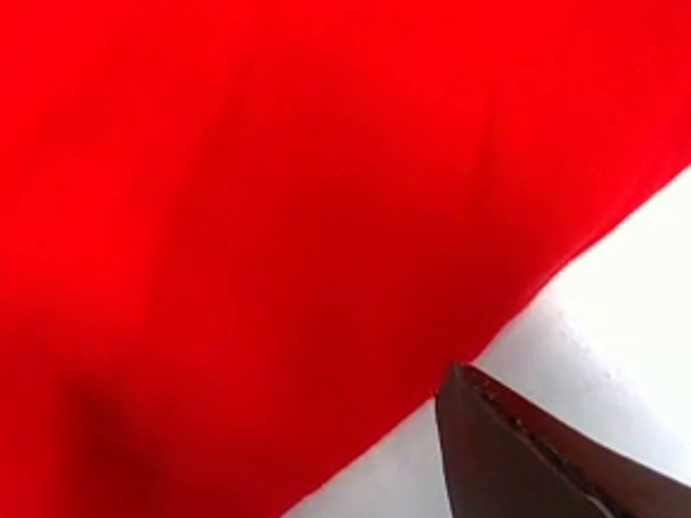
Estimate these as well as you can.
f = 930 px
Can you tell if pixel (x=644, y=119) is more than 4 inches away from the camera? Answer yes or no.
yes

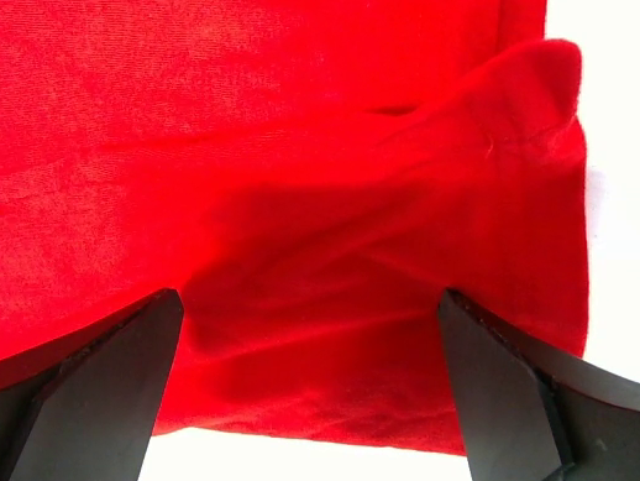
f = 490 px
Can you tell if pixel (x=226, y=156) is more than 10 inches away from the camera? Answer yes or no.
no

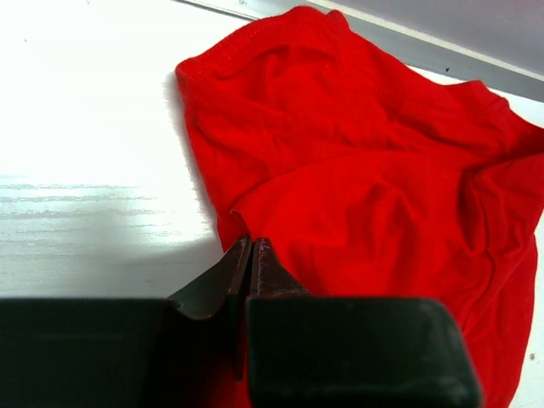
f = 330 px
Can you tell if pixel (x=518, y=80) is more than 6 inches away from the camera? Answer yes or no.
yes

